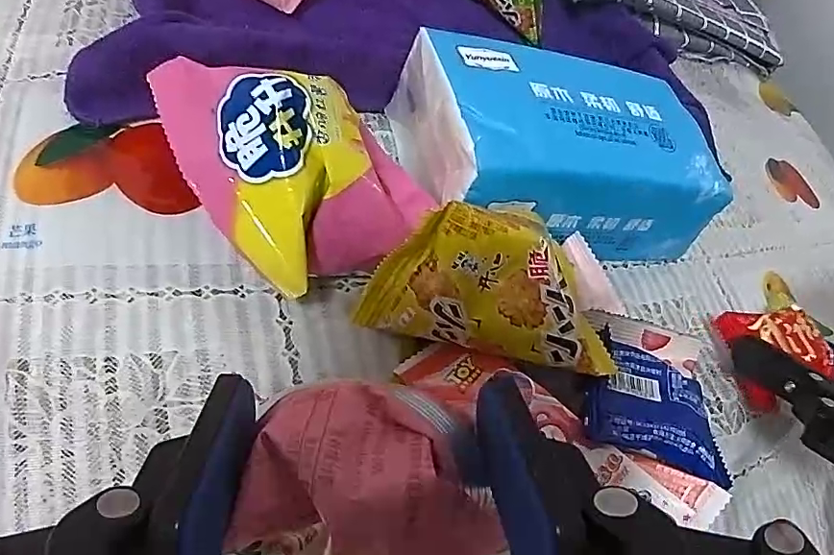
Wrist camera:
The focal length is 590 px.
[request] Which image half, right or left, should the arm drop a lid in so it is on the other side from the pink snack pouch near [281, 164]? Answer in JSON.
[reply] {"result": "right"}
[request] Would the pink snack pouch be right of centre in a horizontally flipped copy of this image? Answer in JSON.
[reply] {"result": "yes"}
